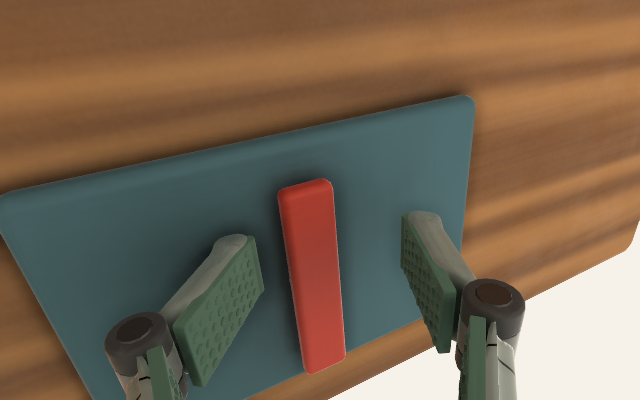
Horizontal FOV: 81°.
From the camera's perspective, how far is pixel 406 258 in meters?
0.138

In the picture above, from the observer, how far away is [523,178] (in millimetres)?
216

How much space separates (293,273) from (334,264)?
0.017 m

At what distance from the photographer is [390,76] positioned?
15.3cm

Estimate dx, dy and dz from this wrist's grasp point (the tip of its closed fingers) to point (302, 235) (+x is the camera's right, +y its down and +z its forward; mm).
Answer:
(-6, -10, -1)

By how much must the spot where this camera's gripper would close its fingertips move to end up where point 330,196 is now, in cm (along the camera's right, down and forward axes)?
(0.4, -2.4, -0.2)

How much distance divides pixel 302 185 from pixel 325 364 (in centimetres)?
8.5

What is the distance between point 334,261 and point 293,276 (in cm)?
1.7

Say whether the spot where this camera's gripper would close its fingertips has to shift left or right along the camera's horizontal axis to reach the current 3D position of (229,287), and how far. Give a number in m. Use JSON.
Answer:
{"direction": "left", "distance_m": 0.028}

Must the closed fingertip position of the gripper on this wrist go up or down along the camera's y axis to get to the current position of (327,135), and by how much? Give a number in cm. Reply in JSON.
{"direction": "up", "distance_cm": 4.7}

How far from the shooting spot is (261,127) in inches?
5.41

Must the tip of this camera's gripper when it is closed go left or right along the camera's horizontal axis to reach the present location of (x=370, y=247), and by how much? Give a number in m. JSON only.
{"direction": "right", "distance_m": 0.023}

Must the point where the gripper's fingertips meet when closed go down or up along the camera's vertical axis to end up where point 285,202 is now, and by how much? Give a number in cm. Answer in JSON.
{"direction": "up", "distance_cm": 2.2}

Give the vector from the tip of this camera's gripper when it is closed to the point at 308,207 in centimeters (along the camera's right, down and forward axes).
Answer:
(-0.4, -2.1, -0.5)

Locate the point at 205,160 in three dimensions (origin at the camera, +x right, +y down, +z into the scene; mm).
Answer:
(-38, -13, 123)

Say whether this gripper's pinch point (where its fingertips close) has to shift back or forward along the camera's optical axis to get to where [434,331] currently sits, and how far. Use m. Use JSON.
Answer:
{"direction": "back", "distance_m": 0.025}

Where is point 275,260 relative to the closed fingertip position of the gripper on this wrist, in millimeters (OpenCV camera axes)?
(-17, 1, 14)

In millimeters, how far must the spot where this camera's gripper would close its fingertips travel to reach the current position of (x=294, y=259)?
9

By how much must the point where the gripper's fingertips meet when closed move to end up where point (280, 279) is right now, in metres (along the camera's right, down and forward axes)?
(-0.016, 0.009, 0.018)

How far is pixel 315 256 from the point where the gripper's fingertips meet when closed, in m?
0.005
